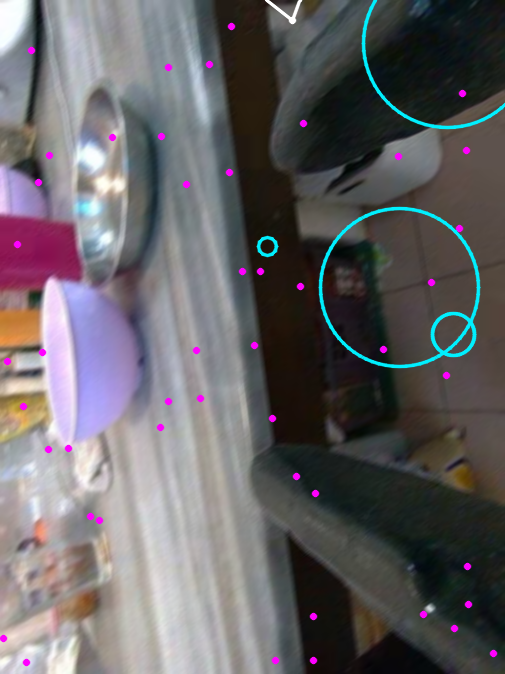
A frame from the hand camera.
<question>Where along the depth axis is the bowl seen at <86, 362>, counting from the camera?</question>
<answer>approximately 30.9 centimeters</answer>
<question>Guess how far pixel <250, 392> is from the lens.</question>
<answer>approximately 24.2 centimeters</answer>
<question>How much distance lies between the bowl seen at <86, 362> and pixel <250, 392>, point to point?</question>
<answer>approximately 13.7 centimeters</answer>
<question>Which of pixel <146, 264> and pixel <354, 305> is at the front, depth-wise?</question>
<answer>pixel <146, 264></answer>
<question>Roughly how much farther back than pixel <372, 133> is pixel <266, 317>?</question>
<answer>approximately 16.6 centimeters</answer>
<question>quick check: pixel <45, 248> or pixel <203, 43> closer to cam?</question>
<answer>pixel <203, 43></answer>
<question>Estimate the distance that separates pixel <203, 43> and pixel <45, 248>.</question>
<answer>approximately 32.9 centimeters</answer>
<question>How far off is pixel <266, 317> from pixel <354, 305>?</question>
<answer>approximately 77.0 centimeters</answer>
